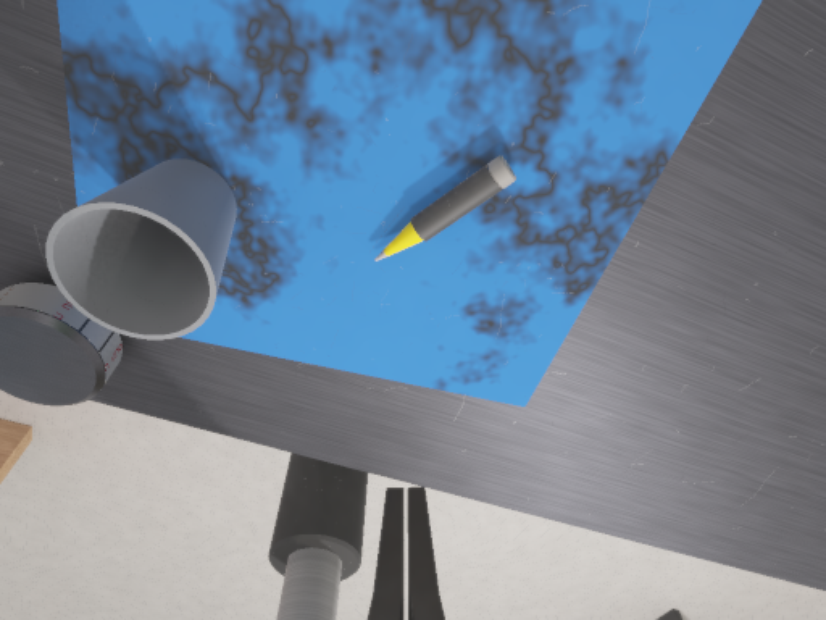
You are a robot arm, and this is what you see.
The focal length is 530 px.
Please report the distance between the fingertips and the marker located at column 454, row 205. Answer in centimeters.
Approximately 20.1 centimeters.
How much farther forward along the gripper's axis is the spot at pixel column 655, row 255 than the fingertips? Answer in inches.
8.5 inches from the fingertips.
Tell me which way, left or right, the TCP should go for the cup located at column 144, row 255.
I'd say left.
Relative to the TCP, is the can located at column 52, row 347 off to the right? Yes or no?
no
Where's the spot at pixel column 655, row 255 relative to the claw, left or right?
For the spot at pixel column 655, row 255, it's right.
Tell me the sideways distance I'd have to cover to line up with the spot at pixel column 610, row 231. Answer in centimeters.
Around 12.6 centimeters right.
